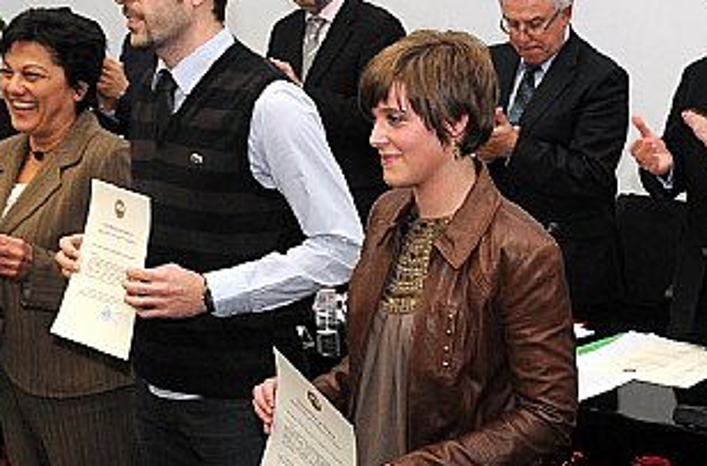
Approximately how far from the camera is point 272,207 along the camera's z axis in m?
3.10

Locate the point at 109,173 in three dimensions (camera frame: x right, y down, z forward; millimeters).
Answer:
(-500, -122, 3410)

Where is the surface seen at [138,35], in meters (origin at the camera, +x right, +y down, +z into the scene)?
(-0.40, -0.36, 3.10)

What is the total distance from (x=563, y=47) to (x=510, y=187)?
1.38 ft

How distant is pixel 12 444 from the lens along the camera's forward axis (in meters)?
3.58

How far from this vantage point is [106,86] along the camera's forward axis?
4.76 metres

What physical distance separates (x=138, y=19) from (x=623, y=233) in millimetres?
2847

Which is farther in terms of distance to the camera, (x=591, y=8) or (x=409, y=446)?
(x=591, y=8)

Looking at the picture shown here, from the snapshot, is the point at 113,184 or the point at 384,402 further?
the point at 113,184

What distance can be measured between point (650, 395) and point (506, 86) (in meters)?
1.36

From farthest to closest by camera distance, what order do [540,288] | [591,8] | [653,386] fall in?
[591,8] > [653,386] > [540,288]

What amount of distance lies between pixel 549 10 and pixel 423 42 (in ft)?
6.58

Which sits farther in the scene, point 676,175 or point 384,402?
point 676,175

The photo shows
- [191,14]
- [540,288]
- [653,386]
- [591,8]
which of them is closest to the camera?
[540,288]

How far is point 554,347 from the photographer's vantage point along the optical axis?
2532 millimetres

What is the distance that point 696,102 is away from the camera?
442 centimetres

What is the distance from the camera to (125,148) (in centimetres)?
343

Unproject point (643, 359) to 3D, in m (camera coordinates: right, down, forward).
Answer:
(0.69, 0.30, 3.96)

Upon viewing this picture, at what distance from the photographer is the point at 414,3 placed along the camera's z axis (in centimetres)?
632

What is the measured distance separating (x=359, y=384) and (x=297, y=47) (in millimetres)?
2801

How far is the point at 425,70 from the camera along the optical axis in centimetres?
256

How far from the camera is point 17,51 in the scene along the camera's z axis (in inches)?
134

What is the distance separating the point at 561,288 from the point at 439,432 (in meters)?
0.30
